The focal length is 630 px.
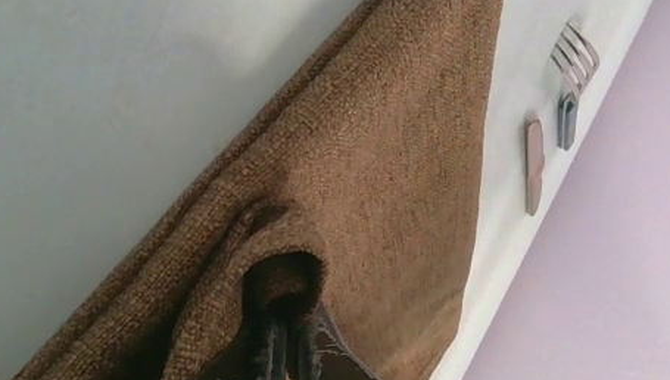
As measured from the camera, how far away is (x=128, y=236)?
0.332ft

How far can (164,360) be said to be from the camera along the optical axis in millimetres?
113

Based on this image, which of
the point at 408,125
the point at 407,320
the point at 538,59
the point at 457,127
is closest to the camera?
the point at 408,125

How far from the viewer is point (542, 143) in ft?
1.369

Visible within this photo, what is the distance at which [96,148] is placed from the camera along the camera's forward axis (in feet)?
0.286

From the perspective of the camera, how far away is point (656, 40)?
0.685 m

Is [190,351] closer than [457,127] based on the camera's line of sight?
Yes

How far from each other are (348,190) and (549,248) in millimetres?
638

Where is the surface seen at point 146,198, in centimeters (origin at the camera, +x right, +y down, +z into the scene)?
(-3.1, 0.1, 10.1)

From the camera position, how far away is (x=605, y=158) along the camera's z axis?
0.708 metres

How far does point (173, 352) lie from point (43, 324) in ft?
0.079

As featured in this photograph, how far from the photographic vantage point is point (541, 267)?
739 millimetres

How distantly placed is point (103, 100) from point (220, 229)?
0.037m

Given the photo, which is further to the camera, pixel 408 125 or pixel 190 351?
pixel 408 125

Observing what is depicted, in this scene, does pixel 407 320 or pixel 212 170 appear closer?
pixel 212 170

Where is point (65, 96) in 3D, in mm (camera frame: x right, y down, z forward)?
(-34, -12, 79)

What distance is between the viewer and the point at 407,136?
0.529ft

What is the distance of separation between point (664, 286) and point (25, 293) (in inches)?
28.49

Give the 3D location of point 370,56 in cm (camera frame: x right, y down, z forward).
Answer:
(0.7, -2.8, 13.5)

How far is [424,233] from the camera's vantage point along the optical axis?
206mm

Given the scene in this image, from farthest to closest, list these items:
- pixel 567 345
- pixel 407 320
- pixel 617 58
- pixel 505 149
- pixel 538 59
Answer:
pixel 567 345
pixel 617 58
pixel 505 149
pixel 538 59
pixel 407 320

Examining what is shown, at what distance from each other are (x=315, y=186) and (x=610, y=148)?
0.648 m

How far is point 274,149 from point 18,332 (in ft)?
0.181
